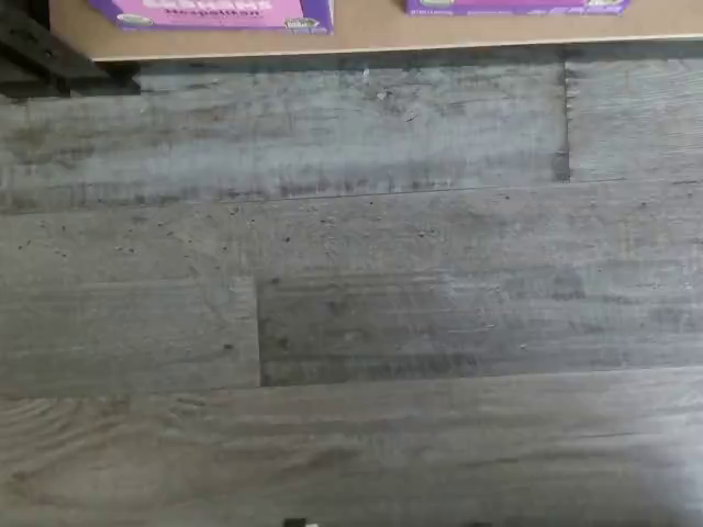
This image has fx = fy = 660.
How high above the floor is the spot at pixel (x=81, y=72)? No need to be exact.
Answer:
5 cm
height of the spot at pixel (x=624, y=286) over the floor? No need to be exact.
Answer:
0 cm
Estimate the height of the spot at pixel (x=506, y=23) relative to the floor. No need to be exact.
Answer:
7 cm
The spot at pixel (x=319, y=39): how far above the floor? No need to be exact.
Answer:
7 cm
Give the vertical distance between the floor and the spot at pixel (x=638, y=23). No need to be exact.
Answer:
7 cm
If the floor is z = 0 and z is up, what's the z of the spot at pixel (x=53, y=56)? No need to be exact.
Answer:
8 cm
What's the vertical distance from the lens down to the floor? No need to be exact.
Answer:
51 cm
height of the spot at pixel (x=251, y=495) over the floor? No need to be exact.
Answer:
0 cm
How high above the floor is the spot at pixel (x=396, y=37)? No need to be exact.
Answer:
7 cm
